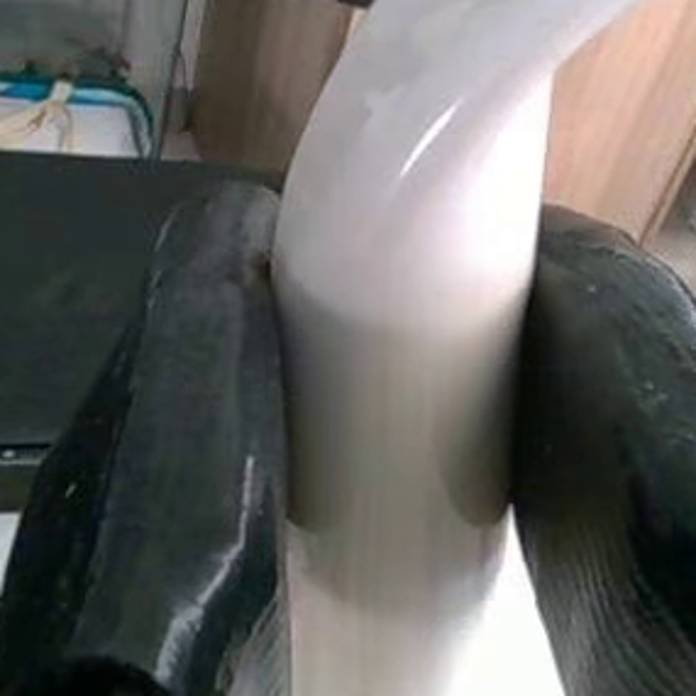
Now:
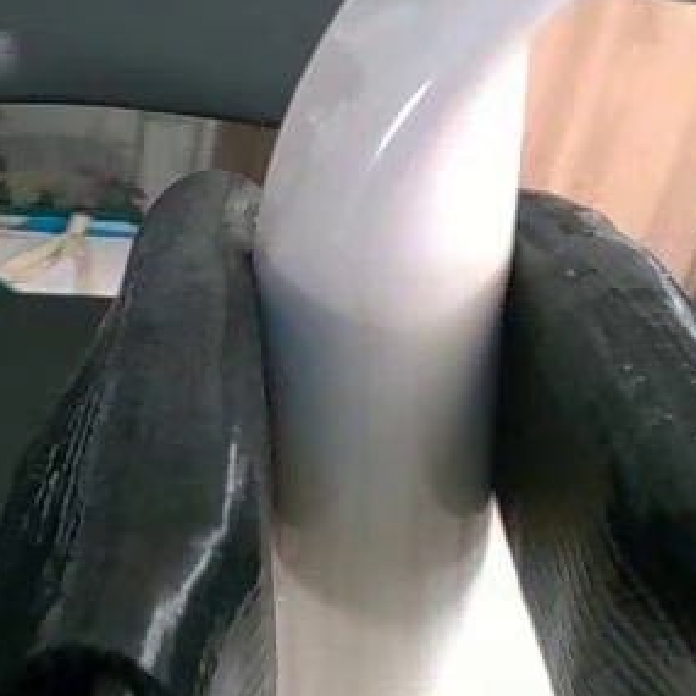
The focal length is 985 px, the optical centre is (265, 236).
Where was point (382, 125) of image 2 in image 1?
moved
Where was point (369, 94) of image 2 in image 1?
moved
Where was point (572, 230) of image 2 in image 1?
on the gripper
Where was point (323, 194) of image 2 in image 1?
moved
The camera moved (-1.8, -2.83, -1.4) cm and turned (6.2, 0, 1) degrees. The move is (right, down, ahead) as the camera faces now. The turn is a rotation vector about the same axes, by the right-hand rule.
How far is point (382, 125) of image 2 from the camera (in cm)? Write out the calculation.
Same point in image 1: it moved, so can't triangulate
Depth by eye ≈ 6.6 cm
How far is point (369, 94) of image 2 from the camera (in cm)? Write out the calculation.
Same point in image 1: it moved, so can't triangulate
Depth by eye ≈ 6.6 cm
